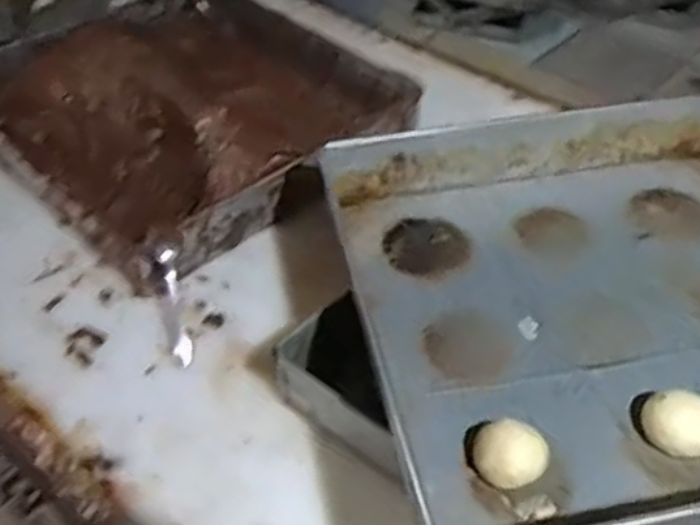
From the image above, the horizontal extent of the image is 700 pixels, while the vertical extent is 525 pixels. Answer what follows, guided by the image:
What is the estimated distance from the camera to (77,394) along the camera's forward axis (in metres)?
0.72

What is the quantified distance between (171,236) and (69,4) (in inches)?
21.38

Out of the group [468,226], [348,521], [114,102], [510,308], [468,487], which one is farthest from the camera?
[114,102]

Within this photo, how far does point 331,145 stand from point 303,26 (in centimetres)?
39.3

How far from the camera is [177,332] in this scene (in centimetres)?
75.9

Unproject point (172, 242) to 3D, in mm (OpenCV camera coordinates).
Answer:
(-160, -18, 744)

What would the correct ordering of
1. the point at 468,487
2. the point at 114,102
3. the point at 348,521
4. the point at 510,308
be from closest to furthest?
the point at 468,487
the point at 348,521
the point at 510,308
the point at 114,102

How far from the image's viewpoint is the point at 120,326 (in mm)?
769

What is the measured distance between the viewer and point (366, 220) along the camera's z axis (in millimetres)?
765

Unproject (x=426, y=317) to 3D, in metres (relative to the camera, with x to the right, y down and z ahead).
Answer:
(0.064, 0.045, 0.676)

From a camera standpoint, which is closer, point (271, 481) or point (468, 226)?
point (271, 481)

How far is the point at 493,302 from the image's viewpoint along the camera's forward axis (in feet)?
2.28

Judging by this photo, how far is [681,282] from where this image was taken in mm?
701

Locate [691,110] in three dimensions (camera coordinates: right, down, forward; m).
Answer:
(0.335, -0.149, 0.787)

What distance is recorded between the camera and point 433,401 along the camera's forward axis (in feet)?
2.02

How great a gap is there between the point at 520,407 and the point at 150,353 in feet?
1.10

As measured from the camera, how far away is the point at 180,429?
2.293 feet

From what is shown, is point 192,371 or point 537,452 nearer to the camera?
point 537,452

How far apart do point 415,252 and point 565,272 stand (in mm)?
133

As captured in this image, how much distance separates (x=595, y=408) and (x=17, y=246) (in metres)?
0.58

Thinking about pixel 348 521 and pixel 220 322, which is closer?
pixel 348 521

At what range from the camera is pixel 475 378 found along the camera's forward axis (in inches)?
25.16

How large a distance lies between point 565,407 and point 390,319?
15.3cm
